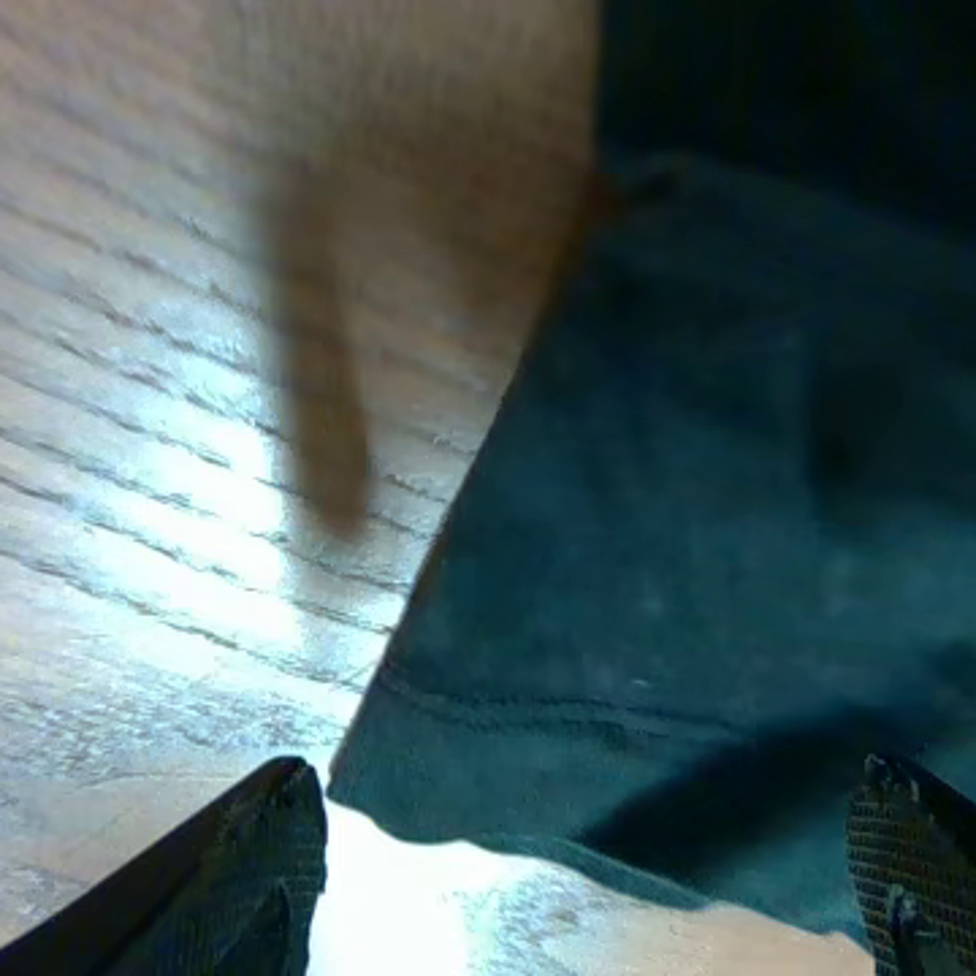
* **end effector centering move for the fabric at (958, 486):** Right: 5.3 cm; up: 1.7 cm.
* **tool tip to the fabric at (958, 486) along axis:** 4.2 cm.
